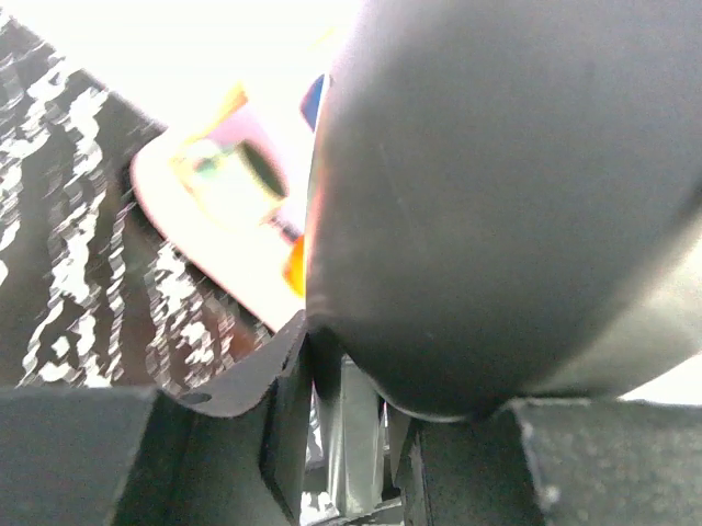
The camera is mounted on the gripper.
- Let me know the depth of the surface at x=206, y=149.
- 45.3 centimeters
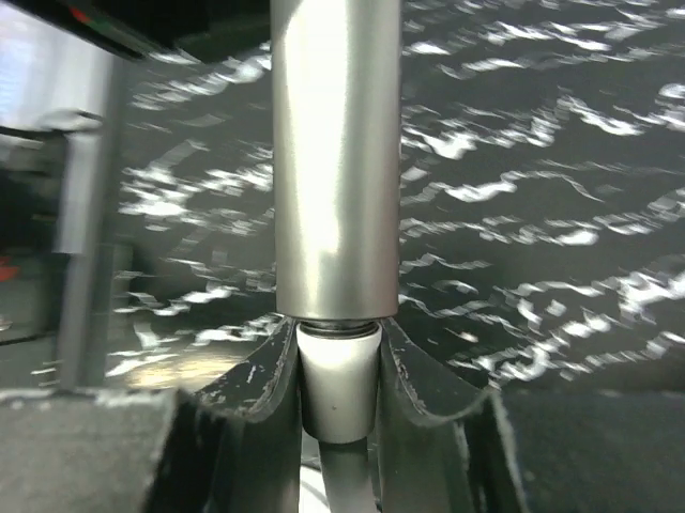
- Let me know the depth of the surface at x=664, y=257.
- 31.5 centimeters
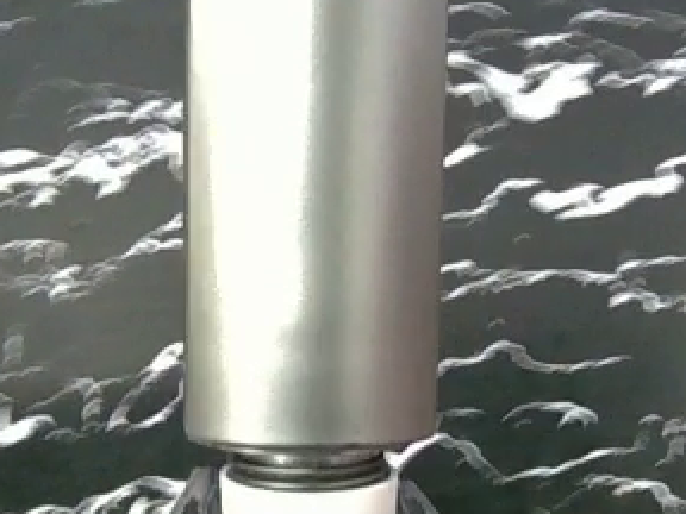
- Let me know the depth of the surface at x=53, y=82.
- 38.3 centimeters
